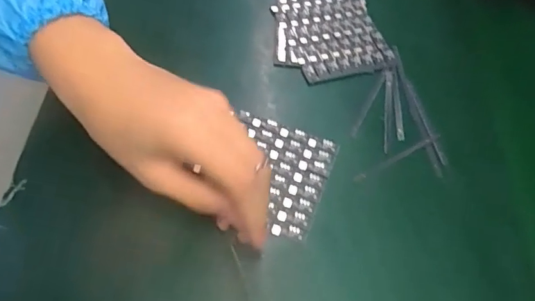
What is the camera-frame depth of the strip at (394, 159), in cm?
37.6
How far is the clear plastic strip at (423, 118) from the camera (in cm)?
41.2
